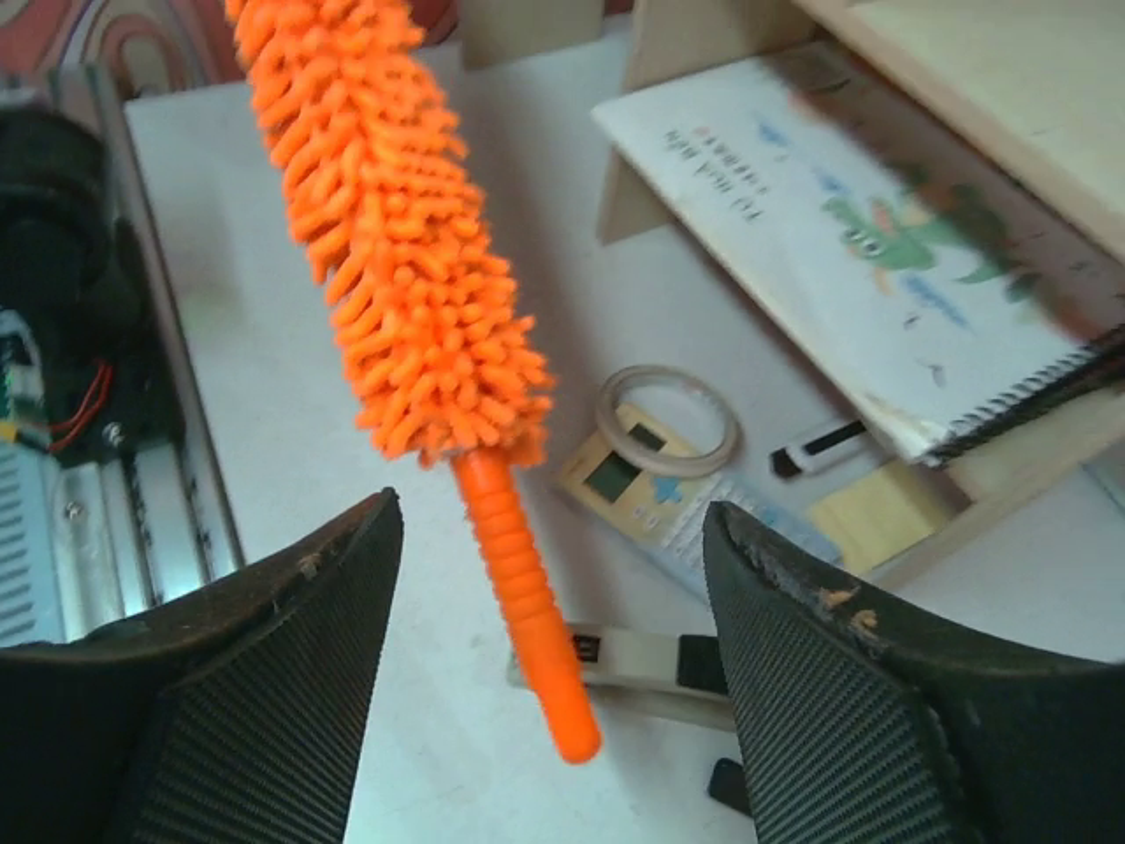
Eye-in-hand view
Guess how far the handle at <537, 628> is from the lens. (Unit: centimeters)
24.4cm.
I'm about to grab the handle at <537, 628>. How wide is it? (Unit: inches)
0.7in.
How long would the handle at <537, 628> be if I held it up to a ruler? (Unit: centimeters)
11.4cm.
